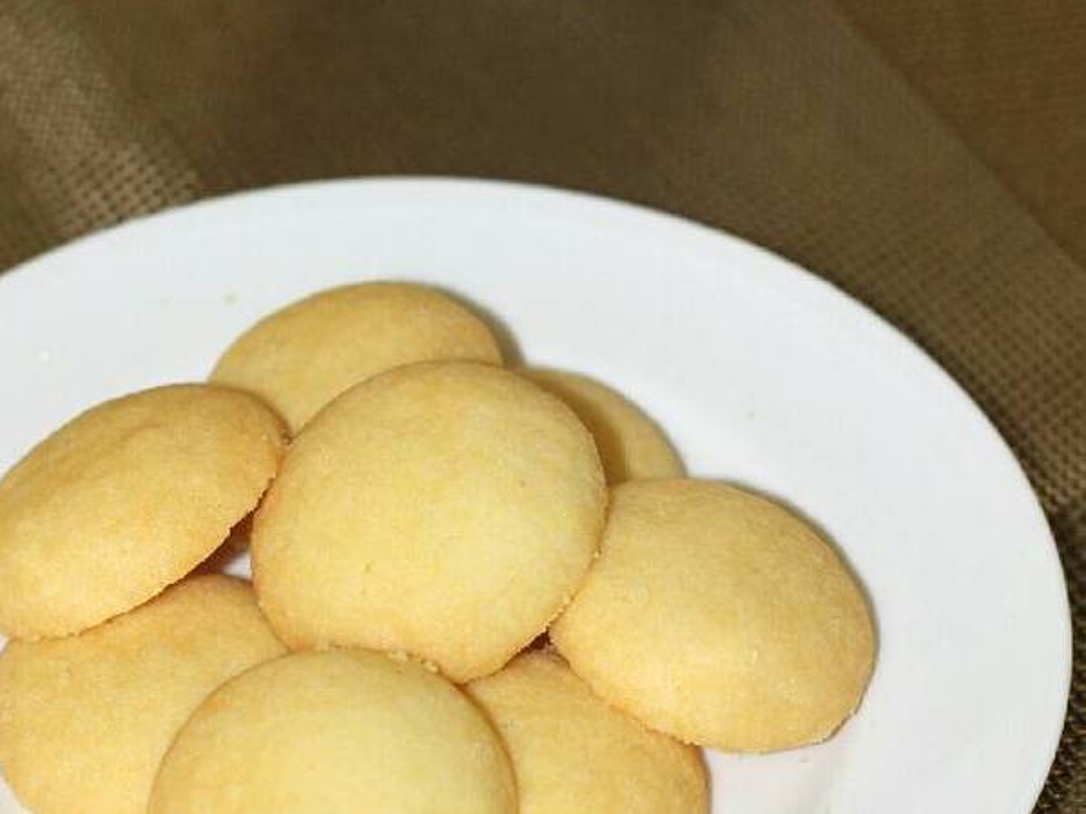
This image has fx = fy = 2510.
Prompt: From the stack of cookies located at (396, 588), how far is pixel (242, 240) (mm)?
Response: 94 mm.

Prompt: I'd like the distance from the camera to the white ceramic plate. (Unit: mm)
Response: 425 mm.

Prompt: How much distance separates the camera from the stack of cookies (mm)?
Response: 352 mm.

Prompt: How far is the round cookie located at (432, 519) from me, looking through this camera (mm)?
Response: 354 mm.

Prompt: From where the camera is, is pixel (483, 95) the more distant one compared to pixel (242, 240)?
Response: Yes.

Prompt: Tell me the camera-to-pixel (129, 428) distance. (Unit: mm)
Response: 378 mm.

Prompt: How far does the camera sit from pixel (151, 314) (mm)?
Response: 422 mm.

